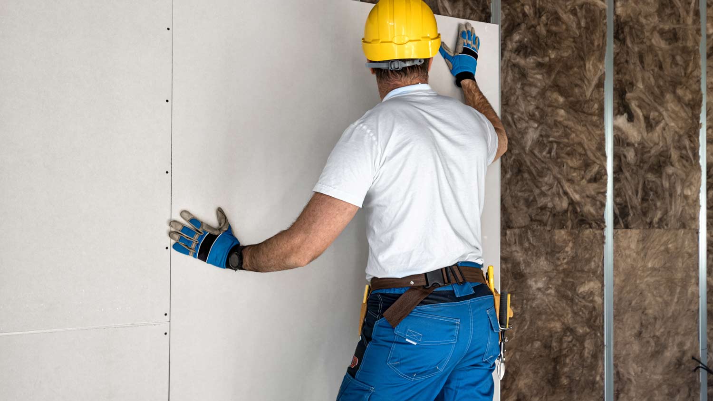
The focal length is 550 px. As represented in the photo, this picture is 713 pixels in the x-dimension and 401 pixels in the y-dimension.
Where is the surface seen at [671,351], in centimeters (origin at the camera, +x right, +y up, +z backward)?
(161, -77, -282)

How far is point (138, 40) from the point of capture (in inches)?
67.6

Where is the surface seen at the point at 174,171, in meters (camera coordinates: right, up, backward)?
(-0.58, 0.09, -1.75)

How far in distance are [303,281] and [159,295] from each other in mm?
473

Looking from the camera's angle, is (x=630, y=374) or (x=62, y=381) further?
(x=630, y=374)

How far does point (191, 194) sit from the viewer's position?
5.79 feet

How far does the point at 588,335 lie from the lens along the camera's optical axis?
105 inches

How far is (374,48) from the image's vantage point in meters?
1.70

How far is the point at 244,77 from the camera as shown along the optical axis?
1.85 m

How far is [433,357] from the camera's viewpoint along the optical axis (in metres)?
1.47

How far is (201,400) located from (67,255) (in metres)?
0.62

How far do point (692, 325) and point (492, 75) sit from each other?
69.2 inches

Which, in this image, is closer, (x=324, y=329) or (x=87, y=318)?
(x=87, y=318)

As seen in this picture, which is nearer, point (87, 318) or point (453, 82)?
point (87, 318)

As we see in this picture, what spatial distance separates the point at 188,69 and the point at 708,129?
2.65 metres

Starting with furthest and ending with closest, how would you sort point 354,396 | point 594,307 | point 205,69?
point 594,307
point 205,69
point 354,396

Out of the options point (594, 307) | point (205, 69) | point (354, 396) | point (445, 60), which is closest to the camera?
point (354, 396)

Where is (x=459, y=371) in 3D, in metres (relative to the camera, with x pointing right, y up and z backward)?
(0.29, -0.49, -1.56)

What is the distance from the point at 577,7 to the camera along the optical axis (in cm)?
266

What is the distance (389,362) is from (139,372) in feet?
2.59

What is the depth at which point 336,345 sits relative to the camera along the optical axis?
6.50 ft

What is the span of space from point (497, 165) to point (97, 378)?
1618mm

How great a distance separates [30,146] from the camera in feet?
5.19
